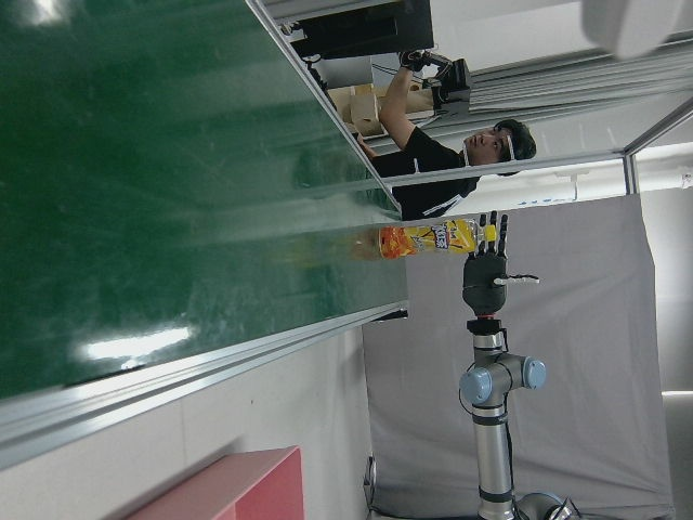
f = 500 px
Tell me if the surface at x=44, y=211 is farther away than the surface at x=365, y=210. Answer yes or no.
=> No
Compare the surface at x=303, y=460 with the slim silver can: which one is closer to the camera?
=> This photo doesn't show any slim silver can.
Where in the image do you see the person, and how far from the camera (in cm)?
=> x=433, y=161, 189.1 centimeters
